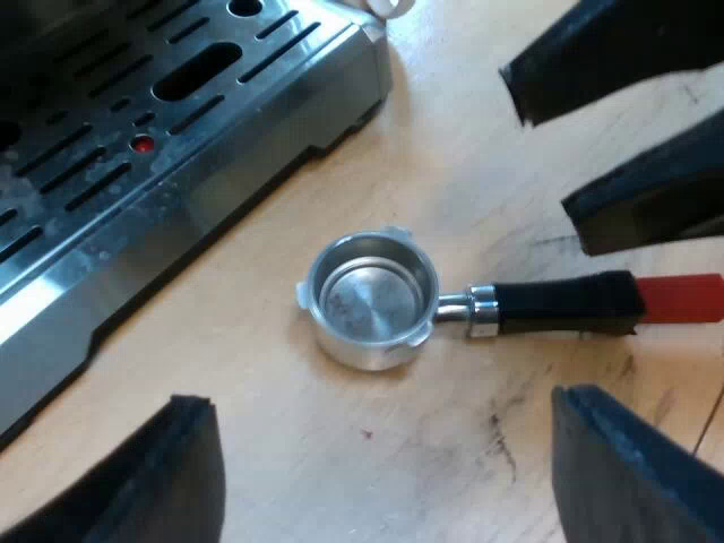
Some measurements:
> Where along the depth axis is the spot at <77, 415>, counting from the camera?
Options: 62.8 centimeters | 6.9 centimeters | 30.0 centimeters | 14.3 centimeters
30.0 centimeters
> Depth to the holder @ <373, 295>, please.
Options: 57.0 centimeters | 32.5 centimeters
32.5 centimeters
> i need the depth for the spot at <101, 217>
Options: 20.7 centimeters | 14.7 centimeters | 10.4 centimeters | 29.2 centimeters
29.2 centimeters
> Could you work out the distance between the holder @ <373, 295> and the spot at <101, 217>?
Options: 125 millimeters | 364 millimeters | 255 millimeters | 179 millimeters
125 millimeters
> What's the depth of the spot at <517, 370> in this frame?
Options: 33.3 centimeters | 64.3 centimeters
33.3 centimeters
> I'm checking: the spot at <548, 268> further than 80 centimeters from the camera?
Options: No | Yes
No
